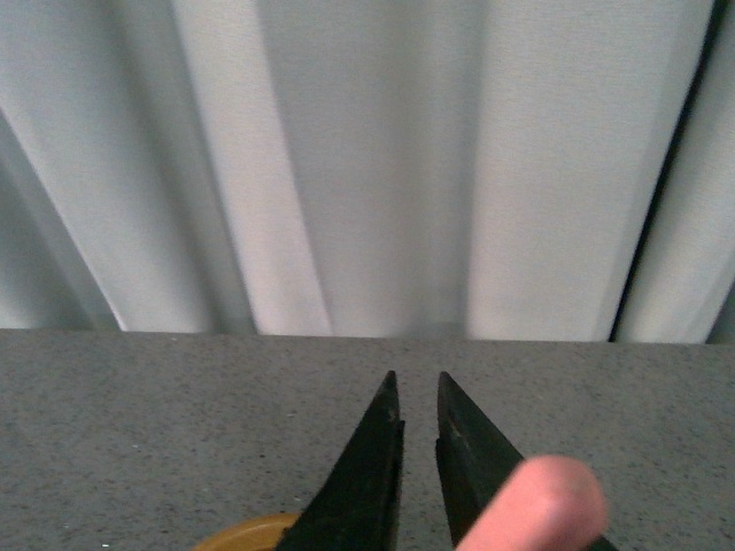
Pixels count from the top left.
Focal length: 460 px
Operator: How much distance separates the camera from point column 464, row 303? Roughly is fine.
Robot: 386 millimetres
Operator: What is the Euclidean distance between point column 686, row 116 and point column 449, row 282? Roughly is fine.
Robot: 197 millimetres
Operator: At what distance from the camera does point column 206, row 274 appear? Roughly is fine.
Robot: 408 millimetres
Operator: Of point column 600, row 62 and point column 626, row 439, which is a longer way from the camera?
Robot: point column 626, row 439
